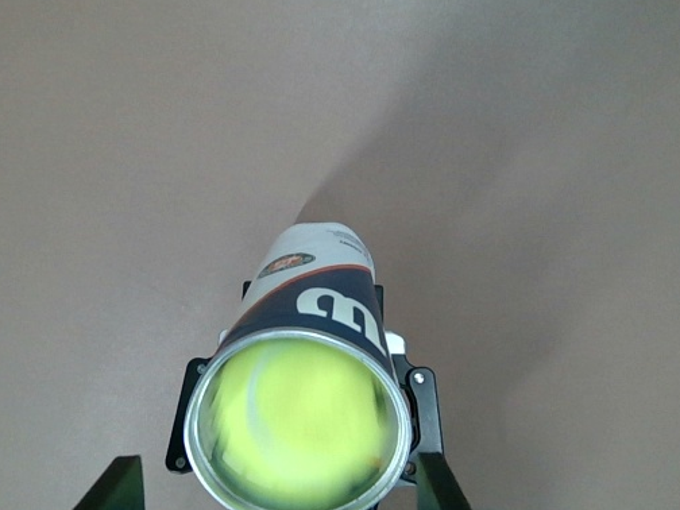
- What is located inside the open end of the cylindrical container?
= A yellow-green tennis ball
- Kindly provide the distance between the can at 325,298 and the spot at pixel 528,8. In centimeters, please. Digits only.
= 26.5
- Could you figure out which of the spot at pixel 560,360 and the ball at 297,427 is farther away?
= spot at pixel 560,360
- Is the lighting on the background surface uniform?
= No, a soft shadow falls across it.
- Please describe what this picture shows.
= The picture shows a cylindrical container with a white and dark blue label and a fuzzy yellow-green ball at its near end, positioned between black mechanical parts in front of a plain greyish surface.
